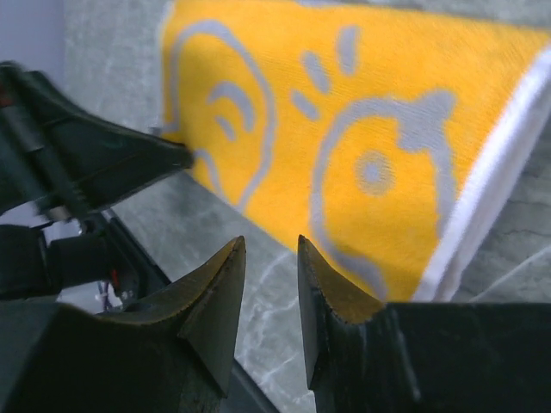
Only counting the approach direction, the towel seen at x=370, y=131 is forward of the fingertip plane by 0.044 metres.
Relative to my fingers, the towel seen at x=370, y=131 is on my right.
